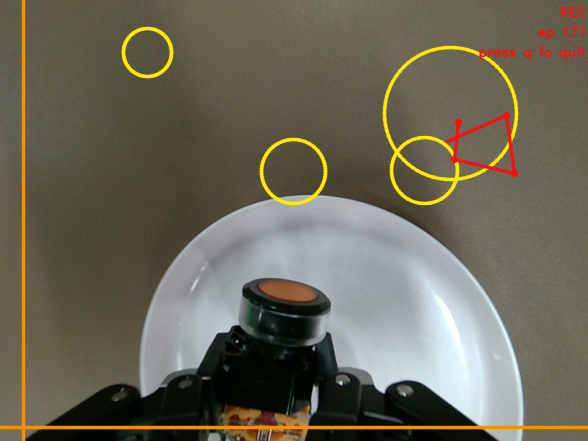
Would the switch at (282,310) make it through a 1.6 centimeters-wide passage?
no
